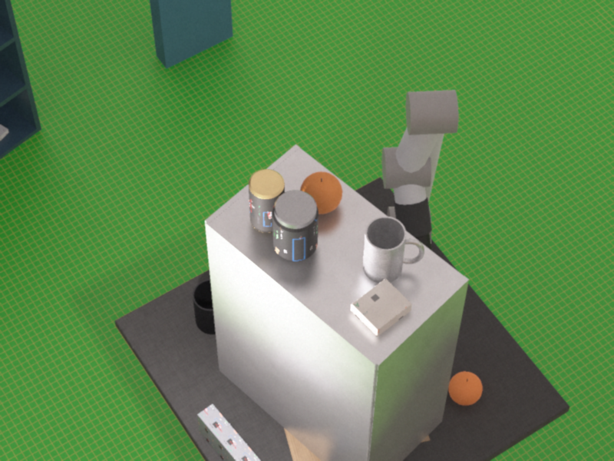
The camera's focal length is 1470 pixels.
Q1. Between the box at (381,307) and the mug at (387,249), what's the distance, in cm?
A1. About 11cm.

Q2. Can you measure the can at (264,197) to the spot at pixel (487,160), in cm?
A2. About 209cm.

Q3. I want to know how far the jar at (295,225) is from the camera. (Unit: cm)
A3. About 264cm.

